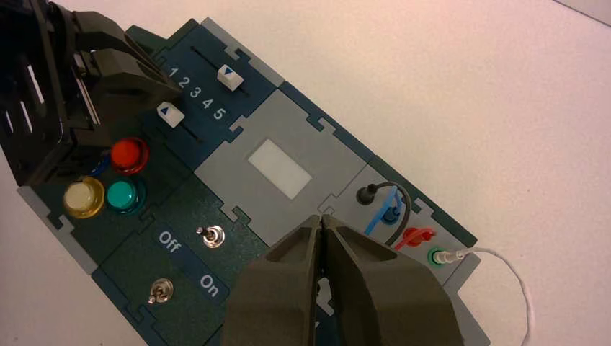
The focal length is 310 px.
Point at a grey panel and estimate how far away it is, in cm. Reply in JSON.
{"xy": [279, 167], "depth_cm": 24.6}
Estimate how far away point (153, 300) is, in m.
0.224
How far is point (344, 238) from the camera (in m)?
0.109
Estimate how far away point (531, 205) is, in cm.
31.5
